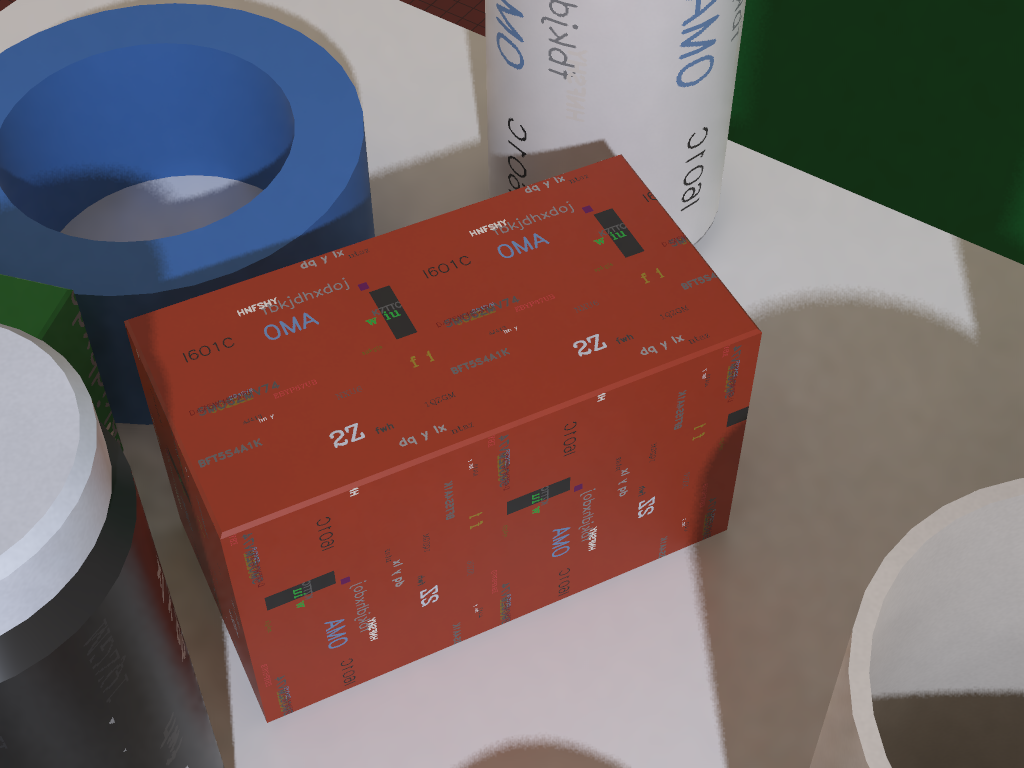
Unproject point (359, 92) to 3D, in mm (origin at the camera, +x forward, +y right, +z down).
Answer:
(487, -47, -90)

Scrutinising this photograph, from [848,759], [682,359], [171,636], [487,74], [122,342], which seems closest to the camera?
[848,759]

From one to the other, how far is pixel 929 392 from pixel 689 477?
0.089 m

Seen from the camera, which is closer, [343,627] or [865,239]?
[343,627]

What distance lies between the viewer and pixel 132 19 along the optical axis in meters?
0.433

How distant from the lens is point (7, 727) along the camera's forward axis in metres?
0.230

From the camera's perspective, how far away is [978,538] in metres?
0.257

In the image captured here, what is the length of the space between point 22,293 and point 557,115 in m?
0.136

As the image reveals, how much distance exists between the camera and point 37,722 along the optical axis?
23.3 cm

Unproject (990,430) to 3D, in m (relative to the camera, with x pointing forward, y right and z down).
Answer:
(0.401, 0.122, 0.012)

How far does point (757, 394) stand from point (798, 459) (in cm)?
2.3

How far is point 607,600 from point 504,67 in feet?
0.444

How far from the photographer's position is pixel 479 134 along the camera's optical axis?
1.556ft

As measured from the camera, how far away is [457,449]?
0.306 meters

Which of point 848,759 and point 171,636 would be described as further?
point 171,636

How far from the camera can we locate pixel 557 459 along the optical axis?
32.5 cm

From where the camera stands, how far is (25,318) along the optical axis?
0.345 metres
